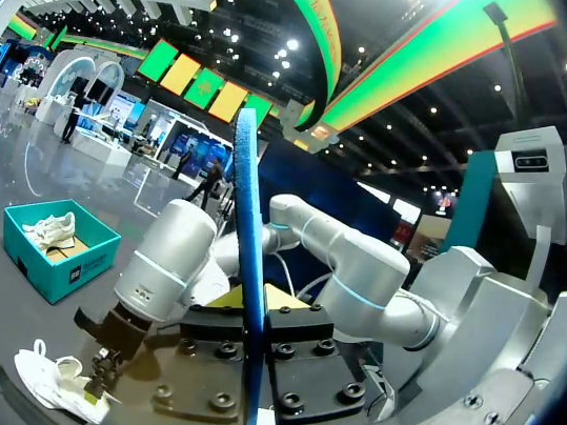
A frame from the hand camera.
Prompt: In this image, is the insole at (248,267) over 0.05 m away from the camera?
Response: Yep

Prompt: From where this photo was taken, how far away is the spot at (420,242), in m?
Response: 6.241

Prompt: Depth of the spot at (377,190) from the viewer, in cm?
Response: 795.1

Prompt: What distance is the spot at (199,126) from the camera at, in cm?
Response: 678.3

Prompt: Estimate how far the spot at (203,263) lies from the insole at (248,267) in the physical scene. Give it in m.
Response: 0.278

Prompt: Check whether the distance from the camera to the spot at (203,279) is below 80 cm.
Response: Yep

